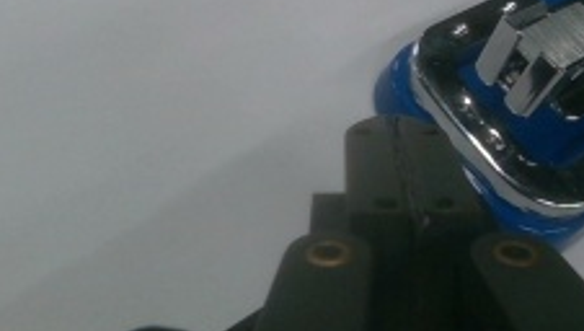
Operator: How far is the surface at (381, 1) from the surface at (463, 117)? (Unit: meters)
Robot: 0.050
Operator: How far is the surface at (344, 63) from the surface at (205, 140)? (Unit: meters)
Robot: 0.040
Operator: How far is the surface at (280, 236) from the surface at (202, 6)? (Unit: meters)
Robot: 0.063
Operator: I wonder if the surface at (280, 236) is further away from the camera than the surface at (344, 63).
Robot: Nope
